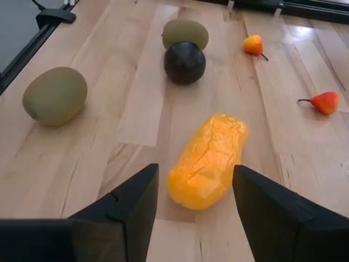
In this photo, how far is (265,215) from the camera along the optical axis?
7.4cm

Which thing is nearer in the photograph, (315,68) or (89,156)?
(89,156)

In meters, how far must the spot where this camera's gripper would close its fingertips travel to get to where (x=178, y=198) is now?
0.09

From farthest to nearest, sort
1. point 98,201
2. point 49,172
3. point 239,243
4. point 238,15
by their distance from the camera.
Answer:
point 238,15
point 49,172
point 239,243
point 98,201

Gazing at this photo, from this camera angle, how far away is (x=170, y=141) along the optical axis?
26.9 cm

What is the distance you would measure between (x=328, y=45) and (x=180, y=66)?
0.35 metres

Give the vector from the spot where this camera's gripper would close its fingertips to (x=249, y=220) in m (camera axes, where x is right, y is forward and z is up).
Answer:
(0.015, -0.022, -0.014)

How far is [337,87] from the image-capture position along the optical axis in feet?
1.22

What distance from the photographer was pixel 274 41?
44.6 centimetres

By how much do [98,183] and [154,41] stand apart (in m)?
0.27

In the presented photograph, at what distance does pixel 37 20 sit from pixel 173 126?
325 millimetres

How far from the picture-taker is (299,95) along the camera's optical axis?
1.149 ft

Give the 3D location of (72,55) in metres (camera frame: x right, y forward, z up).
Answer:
(-0.152, 0.354, 0.112)

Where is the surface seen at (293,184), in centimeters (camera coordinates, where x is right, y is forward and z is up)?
(12.8, 25.0, -5.7)

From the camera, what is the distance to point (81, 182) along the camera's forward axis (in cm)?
22.7

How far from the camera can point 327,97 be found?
313mm

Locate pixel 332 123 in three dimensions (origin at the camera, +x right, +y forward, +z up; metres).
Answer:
(0.216, 0.318, 0.010)

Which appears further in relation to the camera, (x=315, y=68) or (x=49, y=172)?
(x=315, y=68)

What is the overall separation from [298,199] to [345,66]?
18.16 inches

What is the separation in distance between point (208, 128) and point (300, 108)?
0.603 feet

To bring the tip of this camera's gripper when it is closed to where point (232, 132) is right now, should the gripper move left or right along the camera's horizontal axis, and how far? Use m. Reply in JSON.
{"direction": "right", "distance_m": 0.044}

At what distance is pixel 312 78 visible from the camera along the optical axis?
382 millimetres

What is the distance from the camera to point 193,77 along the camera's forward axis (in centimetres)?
31.8

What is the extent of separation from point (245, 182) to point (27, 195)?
8.10 inches

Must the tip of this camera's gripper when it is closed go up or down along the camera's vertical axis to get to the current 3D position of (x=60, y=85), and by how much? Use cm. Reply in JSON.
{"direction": "up", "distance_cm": 6.7}

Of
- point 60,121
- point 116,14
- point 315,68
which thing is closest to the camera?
point 60,121

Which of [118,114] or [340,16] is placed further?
[340,16]
